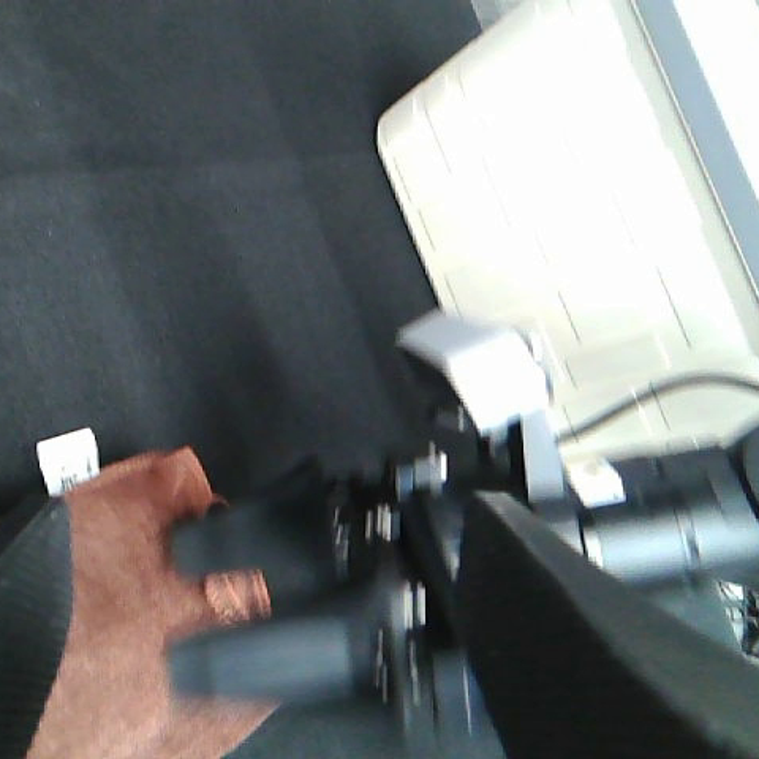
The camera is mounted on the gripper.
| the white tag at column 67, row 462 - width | 2.7 centimetres |
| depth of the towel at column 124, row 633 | 33.3 centimetres |
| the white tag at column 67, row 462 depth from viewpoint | 34.6 centimetres |
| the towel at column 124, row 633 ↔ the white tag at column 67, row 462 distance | 7.7 centimetres |
